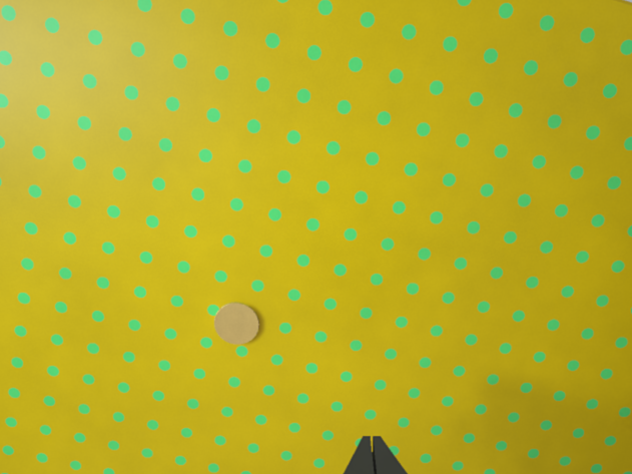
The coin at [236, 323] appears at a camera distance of 23.9 cm.
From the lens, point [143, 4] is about 20.5 cm away.
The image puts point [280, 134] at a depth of 21.7 cm.
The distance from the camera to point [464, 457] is 25.8 cm.
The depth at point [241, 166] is 22.1 cm.
